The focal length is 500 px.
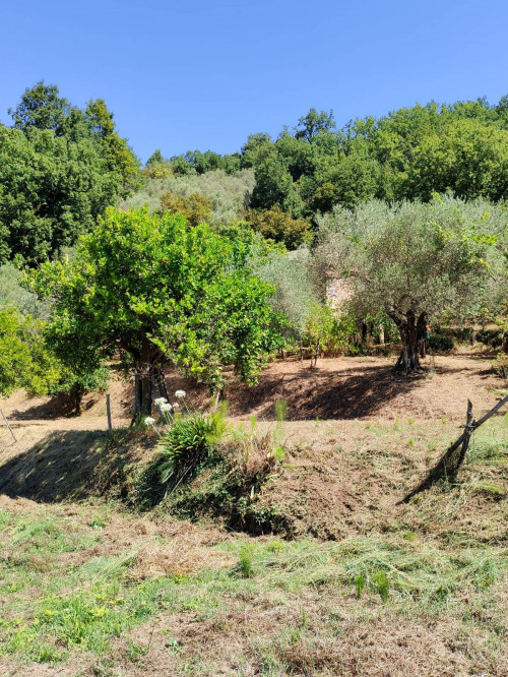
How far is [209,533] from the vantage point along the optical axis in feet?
28.4

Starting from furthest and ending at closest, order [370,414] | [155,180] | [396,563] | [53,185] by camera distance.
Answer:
[155,180] > [53,185] > [370,414] > [396,563]

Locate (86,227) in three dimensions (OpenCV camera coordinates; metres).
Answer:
(-15.29, -10.18, 45.94)

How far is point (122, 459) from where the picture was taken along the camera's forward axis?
1138 centimetres

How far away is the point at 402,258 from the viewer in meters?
16.2

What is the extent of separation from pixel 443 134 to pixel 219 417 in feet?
143

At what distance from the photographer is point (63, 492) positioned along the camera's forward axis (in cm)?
1184

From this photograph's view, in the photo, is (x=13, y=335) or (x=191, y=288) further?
(x=13, y=335)

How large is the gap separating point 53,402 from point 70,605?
21.9m

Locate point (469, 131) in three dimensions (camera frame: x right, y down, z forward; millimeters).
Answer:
(17186, -16458, 39969)

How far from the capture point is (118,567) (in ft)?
24.2

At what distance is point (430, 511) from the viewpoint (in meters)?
7.32

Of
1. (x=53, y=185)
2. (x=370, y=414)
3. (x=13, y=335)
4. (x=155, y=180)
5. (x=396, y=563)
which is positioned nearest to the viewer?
(x=396, y=563)

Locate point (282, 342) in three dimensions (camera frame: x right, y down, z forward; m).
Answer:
(0.75, 0.09, 13.08)

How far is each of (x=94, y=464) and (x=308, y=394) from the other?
941 cm

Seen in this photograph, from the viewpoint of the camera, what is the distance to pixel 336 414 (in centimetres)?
1733

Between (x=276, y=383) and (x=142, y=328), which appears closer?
(x=142, y=328)

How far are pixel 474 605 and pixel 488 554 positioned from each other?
107 centimetres

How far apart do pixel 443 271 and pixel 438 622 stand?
1207 cm

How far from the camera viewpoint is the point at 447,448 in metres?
8.18

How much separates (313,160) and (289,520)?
205 feet

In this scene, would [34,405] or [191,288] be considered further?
[34,405]

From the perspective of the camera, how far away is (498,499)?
713 cm
